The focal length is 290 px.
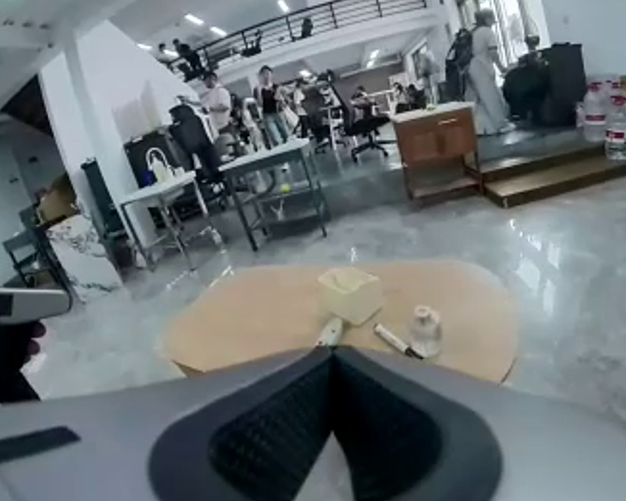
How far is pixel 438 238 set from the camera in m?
1.807

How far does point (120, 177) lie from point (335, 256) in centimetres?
241.9

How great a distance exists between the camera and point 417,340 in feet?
1.790

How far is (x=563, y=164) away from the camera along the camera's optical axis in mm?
1897

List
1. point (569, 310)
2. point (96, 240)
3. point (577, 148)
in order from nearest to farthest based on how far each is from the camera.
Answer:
point (569, 310) → point (577, 148) → point (96, 240)

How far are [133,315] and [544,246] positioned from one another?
2.806 m

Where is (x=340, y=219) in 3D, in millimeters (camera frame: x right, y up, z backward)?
(250, 272, -2606)

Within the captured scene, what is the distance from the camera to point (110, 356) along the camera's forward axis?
1.692m

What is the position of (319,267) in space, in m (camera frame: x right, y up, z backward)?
(0.023, -0.062, -1.030)

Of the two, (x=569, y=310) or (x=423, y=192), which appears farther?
(x=423, y=192)

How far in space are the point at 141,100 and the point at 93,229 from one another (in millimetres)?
2749

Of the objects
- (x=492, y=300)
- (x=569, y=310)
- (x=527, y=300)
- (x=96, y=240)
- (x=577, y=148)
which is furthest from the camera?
(x=96, y=240)

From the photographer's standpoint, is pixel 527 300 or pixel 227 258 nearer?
pixel 527 300

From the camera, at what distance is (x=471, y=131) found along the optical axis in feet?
6.098

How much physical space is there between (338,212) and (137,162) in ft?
7.347

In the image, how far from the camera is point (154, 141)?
274.3 centimetres

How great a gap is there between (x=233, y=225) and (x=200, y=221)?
349 mm

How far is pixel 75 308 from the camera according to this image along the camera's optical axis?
8.270 ft

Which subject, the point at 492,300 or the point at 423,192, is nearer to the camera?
the point at 492,300

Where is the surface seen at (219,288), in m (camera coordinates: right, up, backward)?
(-0.356, -0.151, -1.110)

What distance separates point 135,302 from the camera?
90.63 inches

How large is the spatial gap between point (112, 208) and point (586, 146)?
5056 mm

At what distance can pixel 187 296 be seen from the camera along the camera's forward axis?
2162mm
